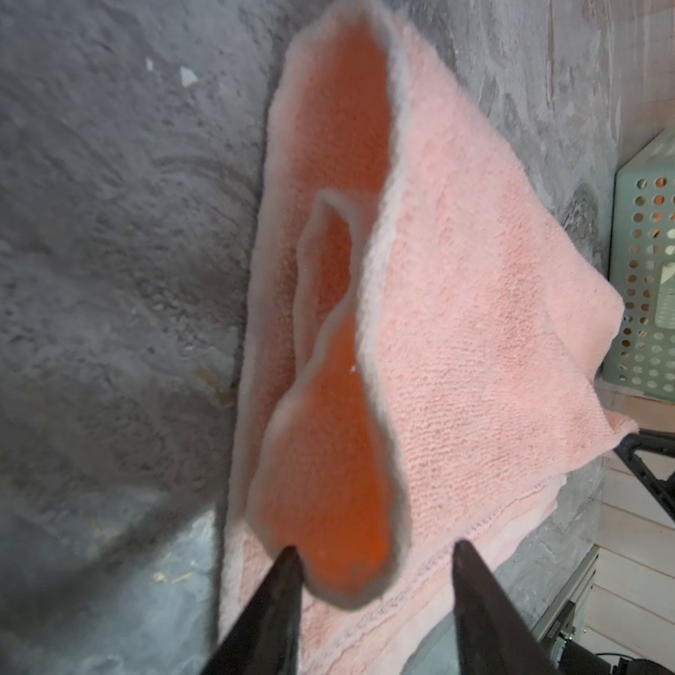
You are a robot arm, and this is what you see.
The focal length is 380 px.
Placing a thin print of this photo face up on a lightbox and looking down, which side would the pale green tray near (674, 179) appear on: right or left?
right
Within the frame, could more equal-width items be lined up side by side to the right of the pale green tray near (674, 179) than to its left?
no
